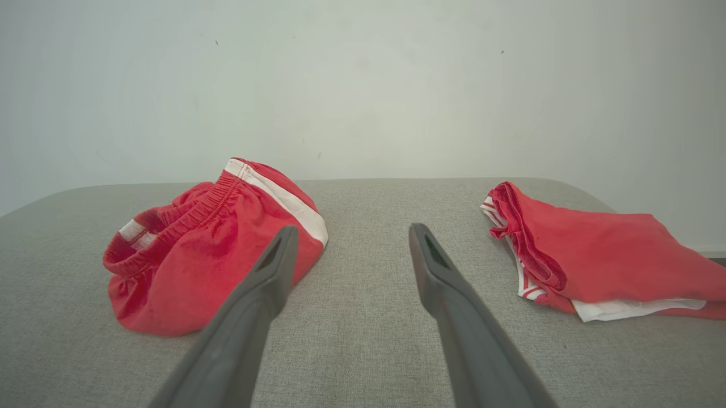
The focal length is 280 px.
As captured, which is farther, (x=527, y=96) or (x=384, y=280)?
(x=527, y=96)

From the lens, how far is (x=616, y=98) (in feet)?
1.765

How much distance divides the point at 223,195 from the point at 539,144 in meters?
0.634

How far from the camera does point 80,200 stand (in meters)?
0.465

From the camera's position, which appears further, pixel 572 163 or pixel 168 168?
pixel 168 168

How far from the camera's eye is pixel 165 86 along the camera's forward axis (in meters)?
0.603

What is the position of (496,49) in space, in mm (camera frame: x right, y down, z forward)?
(253, -337, 521)

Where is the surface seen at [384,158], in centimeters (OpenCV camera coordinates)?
(4.9, -15.4, 63.9)

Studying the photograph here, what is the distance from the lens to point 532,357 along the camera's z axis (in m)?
0.198

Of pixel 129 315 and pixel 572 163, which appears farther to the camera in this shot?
pixel 572 163

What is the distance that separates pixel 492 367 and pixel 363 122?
0.603 m

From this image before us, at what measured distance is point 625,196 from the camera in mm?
629

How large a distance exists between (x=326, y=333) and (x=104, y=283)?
9.61 inches

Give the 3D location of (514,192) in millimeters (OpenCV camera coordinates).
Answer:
(163, -35, 297)

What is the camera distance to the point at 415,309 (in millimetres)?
235

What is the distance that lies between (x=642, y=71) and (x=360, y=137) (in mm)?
575

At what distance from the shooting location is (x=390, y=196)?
412mm

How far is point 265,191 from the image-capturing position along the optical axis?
26.6cm

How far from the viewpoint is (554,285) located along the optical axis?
220 millimetres

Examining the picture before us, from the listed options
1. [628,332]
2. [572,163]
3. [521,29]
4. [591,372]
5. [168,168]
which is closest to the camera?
[591,372]

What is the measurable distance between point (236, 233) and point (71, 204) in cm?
45.6

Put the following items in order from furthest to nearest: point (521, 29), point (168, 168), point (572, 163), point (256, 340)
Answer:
point (168, 168)
point (572, 163)
point (521, 29)
point (256, 340)

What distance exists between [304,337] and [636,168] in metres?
0.788
